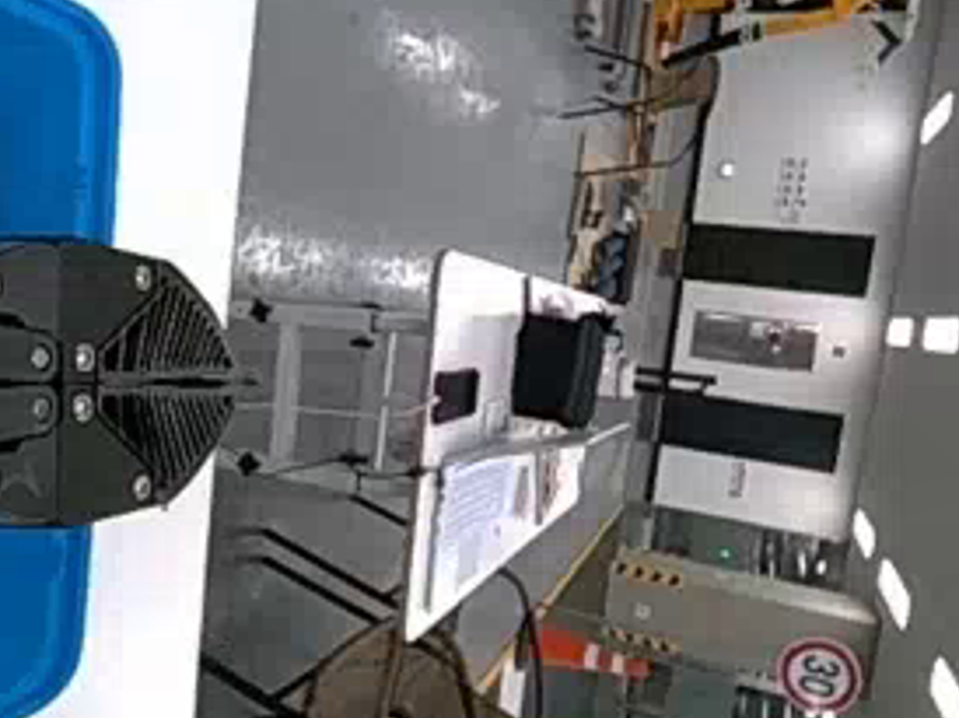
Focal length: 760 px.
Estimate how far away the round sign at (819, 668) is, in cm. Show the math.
True size ~ 42.9 cm
Endpoints: (819, 639), (819, 709)
Size in pixels = 709 - 639 = 70 px
Depth = focal length * true size / size in pixels = 760 * 42.9 / 70 = 465.8 cm
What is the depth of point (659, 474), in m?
9.043
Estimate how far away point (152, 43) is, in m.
0.473
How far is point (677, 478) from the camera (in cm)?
899.3
